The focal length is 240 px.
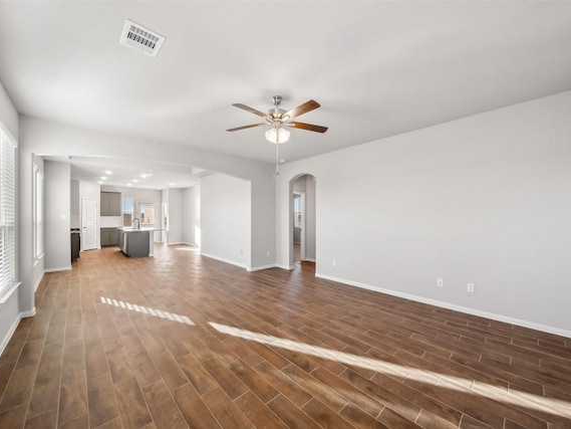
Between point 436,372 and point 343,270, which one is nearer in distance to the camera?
point 436,372

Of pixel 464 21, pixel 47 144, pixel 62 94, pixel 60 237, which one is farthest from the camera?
pixel 60 237

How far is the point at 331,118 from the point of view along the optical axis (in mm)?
3320

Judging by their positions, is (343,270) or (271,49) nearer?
(271,49)

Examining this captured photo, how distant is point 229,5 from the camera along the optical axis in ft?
5.17

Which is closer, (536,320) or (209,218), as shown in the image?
(536,320)

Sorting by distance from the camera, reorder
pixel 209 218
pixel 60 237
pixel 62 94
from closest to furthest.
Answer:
pixel 62 94, pixel 60 237, pixel 209 218

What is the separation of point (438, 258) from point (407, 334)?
4.70 feet

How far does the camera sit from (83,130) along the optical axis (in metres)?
3.73

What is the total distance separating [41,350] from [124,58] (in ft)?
9.85

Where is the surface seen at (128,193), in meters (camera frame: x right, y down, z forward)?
(-7.16, -0.97, 10.96)

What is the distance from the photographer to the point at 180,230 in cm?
1141

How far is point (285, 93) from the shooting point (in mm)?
2647

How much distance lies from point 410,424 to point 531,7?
9.69ft

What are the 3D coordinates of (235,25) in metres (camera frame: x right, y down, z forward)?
(-0.37, -1.38, 1.74)

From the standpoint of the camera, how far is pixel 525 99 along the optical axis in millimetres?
2854

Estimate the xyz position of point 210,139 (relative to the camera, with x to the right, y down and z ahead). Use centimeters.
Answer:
(-134, -134, 424)

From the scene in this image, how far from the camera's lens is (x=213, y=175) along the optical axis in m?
7.58

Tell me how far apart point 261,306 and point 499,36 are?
12.9ft

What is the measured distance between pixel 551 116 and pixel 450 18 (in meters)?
2.28

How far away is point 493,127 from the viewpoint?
10.2 feet

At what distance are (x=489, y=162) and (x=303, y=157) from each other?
340 centimetres

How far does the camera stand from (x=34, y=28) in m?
1.79
